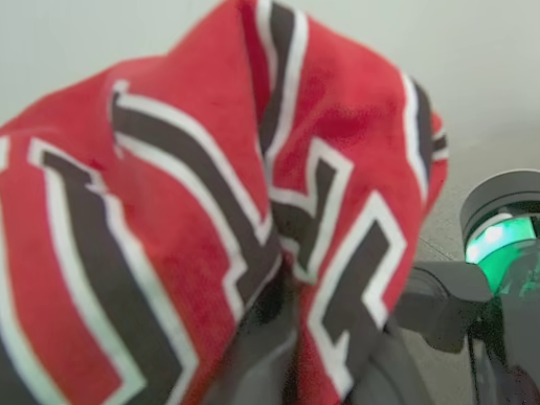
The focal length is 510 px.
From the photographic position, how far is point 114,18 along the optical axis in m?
0.582

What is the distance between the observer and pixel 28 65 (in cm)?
55.7

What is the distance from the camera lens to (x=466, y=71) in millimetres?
997

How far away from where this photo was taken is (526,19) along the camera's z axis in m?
1.031

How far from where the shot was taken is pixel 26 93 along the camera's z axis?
568mm

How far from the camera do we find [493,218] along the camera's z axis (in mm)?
176

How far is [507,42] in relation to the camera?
1.029 m

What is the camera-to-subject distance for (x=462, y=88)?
40.03 inches
